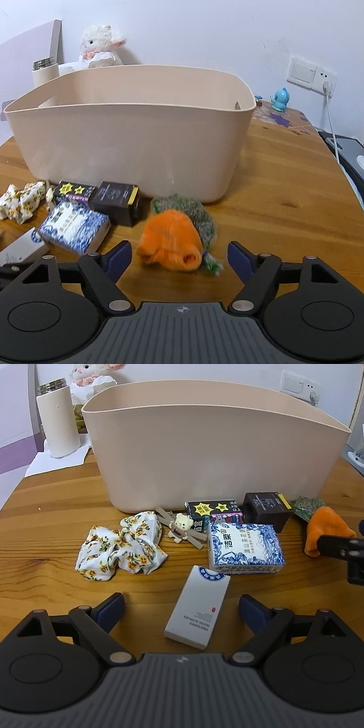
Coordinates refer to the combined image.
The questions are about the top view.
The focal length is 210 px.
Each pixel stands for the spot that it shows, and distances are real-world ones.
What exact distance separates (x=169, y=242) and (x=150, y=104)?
111mm

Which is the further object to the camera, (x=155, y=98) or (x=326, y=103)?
(x=326, y=103)

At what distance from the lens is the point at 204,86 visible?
321 millimetres

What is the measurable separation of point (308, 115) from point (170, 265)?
689 millimetres

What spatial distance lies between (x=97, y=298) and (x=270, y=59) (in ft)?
2.270

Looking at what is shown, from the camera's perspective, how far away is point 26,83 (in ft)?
1.935

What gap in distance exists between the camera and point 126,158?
7.65 inches

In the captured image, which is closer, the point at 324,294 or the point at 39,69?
the point at 324,294

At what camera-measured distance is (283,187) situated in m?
0.279

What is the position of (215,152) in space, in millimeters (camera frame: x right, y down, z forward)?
(30, -26, 184)

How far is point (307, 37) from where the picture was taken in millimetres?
437

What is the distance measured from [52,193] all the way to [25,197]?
0.040 m

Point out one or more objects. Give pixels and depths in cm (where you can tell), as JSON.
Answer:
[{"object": "plush lamb", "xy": [100, 46], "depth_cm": 48.6}, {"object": "orange cloth", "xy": [171, 241], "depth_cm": 16.5}, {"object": "blue figurine", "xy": [281, 99], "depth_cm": 52.3}, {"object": "green mesh bag", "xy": [192, 213]}]

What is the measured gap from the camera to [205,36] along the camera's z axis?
20.43 inches

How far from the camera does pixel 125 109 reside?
0.158m

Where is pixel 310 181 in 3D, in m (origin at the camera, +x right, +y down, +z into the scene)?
(0.208, -0.004, 0.296)

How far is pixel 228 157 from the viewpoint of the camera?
7.58 inches

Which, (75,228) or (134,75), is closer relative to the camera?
(75,228)
